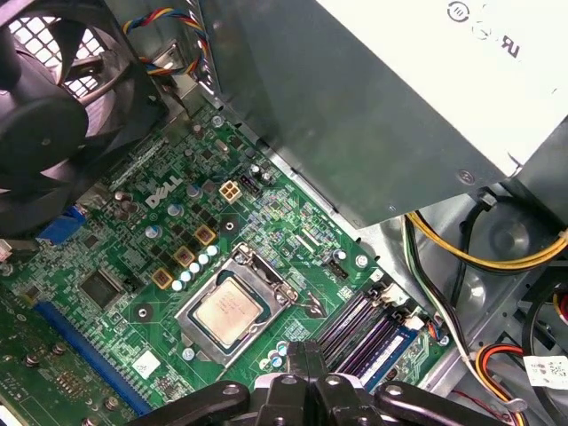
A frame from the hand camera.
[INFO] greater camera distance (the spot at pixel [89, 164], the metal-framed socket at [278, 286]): metal-framed socket at [278, 286]
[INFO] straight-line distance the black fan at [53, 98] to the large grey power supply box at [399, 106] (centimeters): 11.6
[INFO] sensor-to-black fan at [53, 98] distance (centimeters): 12.1
